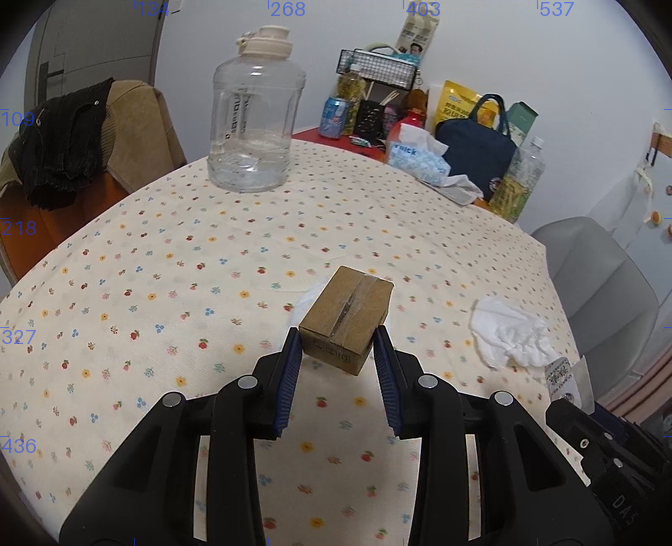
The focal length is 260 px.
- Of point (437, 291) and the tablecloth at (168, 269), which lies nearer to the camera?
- The tablecloth at (168, 269).
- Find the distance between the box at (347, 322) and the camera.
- 11.4 cm.
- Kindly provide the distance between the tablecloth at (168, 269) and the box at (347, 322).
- 17.5 cm.
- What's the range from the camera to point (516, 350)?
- 18.9 cm.
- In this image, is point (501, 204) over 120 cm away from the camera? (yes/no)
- No.
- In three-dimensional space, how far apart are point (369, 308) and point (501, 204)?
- 58.8 cm.
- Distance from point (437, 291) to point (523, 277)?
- 21.5 cm.
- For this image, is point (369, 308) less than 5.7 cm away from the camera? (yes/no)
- No.
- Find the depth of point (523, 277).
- 34.2 cm.
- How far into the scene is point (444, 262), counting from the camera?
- 30.5 cm.
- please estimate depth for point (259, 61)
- 21.9 cm.
